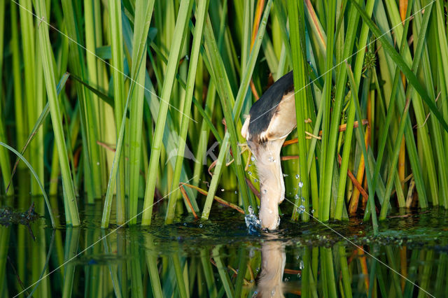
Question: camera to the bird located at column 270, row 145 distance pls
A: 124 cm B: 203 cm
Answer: A: 124 cm

